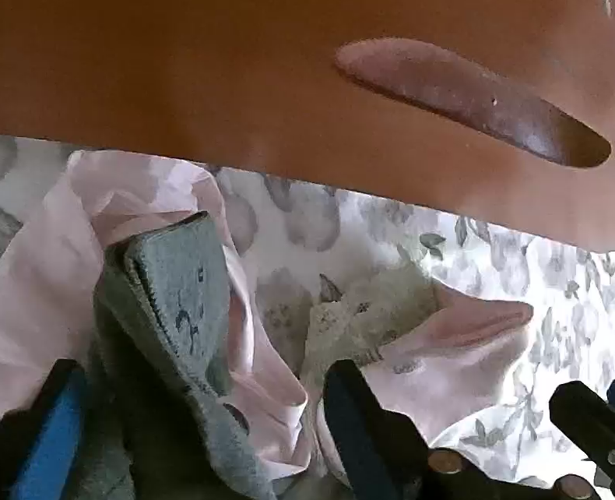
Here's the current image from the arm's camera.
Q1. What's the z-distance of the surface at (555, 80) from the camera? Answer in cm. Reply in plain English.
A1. 9.3 cm or so.

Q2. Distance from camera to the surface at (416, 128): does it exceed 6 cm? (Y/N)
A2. Y

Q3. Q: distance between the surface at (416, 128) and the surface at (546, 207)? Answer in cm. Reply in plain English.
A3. I get 9.1 cm.

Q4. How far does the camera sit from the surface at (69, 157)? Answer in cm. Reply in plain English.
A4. 23.0 cm from the camera.

